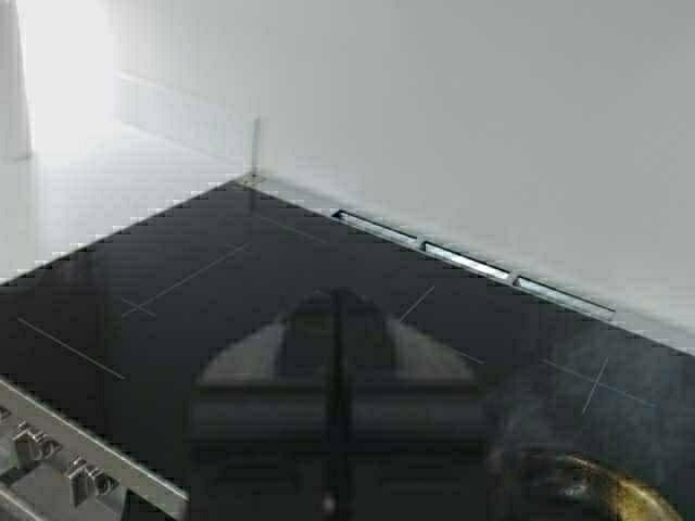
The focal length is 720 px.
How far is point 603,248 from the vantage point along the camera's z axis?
946 mm

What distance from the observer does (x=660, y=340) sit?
0.912 meters

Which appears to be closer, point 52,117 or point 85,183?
point 85,183

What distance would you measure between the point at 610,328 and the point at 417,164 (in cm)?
34.6

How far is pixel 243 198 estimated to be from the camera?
1.094 m

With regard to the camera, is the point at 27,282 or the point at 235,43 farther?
the point at 235,43

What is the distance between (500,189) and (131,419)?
1.879 ft

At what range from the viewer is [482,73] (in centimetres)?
93.1

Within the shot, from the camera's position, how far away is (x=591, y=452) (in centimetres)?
71.6

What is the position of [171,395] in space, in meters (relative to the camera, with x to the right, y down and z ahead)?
(-0.175, 0.108, 0.707)

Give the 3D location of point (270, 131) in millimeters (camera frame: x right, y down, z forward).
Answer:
(-123, -242, 1132)

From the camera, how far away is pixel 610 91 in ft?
2.837

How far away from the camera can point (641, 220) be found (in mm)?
908

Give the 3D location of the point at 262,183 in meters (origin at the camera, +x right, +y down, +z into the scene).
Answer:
(-0.139, -0.162, 1.145)

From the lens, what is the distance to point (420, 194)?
41.15 inches

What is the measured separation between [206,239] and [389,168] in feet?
0.933

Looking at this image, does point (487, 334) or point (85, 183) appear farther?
point (85, 183)

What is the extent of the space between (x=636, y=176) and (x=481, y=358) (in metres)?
0.306

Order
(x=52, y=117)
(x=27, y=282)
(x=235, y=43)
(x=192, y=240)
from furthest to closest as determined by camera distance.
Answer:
(x=52, y=117) > (x=235, y=43) > (x=192, y=240) > (x=27, y=282)

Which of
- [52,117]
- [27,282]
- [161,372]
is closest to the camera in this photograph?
[161,372]

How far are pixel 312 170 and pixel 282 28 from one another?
0.213 meters

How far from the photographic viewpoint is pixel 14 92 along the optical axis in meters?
1.071

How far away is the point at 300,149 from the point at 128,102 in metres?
0.352
